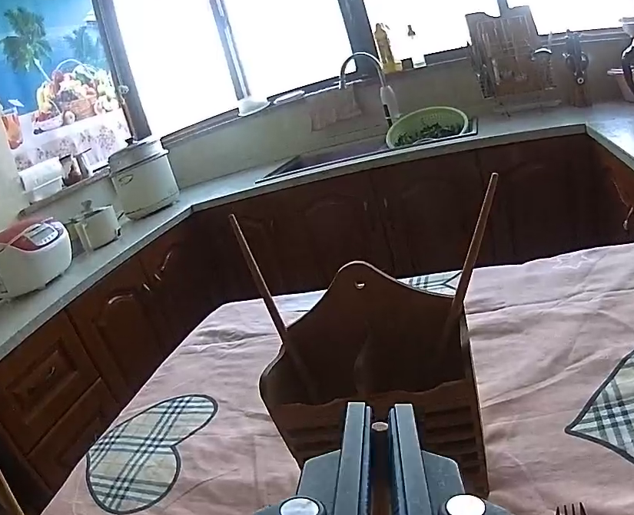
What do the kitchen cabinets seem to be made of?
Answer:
Dark reddish-brown wood
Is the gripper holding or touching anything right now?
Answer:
It looks closed around a thin brown stick-like piece at the front of the wooden holder, though the view makes this hard to confirm.
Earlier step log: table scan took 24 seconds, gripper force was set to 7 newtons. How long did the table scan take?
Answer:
24 seconds
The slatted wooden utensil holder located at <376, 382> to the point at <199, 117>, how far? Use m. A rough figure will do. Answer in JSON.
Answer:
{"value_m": 2.2}
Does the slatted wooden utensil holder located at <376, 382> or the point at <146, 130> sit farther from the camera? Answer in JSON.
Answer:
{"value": "point at <146, 130>"}
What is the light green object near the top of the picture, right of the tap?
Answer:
A basin with leafy greens in it
